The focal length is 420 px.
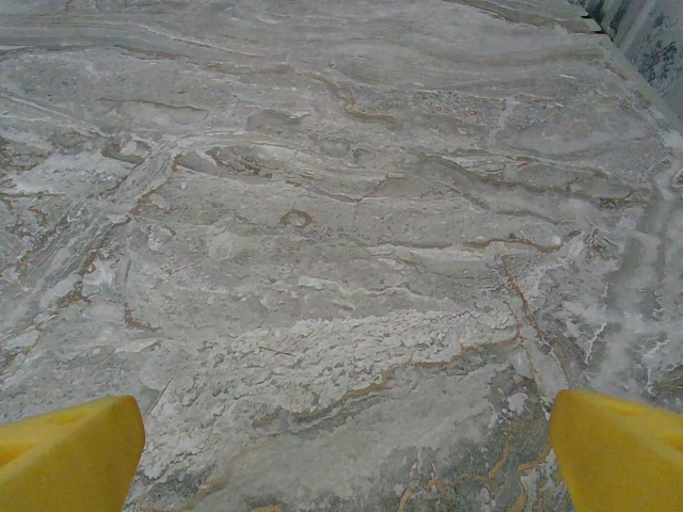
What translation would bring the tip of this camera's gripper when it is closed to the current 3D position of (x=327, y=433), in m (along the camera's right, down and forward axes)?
(-0.007, 0.025, 0.049)

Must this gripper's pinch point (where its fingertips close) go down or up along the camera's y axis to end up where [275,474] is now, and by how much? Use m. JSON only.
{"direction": "down", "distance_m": 0.035}

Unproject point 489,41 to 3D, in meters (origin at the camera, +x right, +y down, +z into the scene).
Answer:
(0.111, -0.164, 0.314)

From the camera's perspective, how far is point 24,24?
11.66 inches

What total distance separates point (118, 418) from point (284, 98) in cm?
21.6

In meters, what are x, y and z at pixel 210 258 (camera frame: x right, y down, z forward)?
(-0.058, 0.001, 0.183)

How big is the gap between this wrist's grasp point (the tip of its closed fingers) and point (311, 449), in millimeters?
55

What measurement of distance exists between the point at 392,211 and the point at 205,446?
0.129 meters

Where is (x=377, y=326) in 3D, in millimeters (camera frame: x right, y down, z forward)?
(14, 28, 167)

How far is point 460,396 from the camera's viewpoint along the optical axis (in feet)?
0.499

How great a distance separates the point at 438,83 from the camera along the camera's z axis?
0.276 m

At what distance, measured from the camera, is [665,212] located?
0.214 metres

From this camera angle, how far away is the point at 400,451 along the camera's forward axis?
0.459ft

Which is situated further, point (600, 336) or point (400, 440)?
point (600, 336)

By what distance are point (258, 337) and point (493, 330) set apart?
0.094 metres

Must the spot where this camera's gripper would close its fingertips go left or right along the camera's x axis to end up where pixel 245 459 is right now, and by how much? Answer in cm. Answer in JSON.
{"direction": "left", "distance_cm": 3.3}

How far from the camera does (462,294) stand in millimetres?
178

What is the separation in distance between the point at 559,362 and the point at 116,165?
0.227m

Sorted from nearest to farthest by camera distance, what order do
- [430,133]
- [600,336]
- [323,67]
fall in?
[600,336]
[430,133]
[323,67]

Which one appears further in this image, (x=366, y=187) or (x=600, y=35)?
(x=600, y=35)

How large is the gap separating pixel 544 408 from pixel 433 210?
0.329 feet

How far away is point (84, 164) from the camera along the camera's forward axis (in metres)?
0.214

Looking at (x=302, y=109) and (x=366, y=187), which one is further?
(x=302, y=109)

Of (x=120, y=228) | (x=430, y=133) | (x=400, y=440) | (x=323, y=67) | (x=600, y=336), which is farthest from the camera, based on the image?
(x=323, y=67)

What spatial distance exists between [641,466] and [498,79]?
272 millimetres

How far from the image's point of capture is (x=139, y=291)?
0.172m

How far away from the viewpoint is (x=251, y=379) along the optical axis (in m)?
0.152
